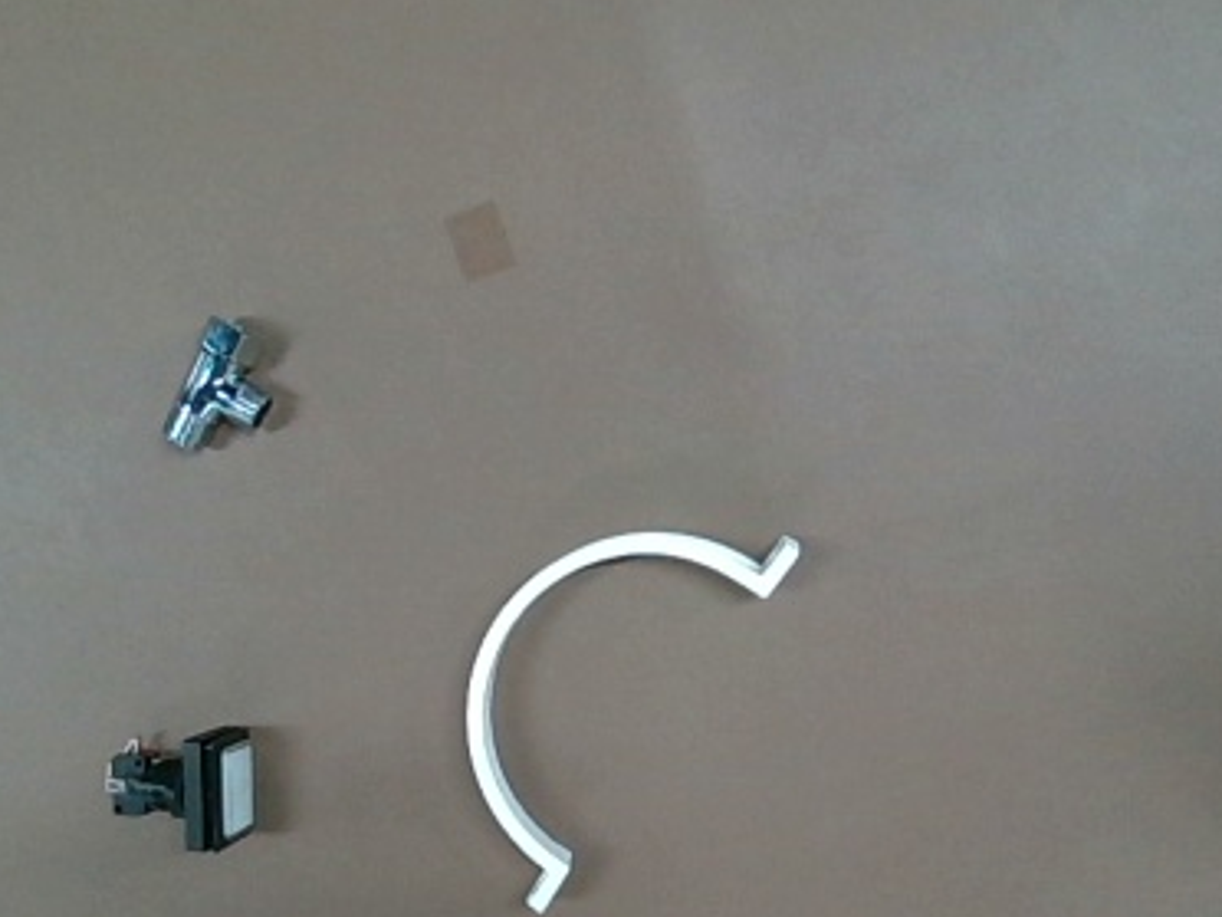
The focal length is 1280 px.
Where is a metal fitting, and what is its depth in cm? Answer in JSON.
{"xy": [215, 396], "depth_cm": 55.3}
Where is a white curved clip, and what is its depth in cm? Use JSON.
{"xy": [648, 543], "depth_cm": 56.0}
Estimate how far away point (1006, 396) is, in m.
0.559
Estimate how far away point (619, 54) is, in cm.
55.2
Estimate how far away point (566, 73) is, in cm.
55.3
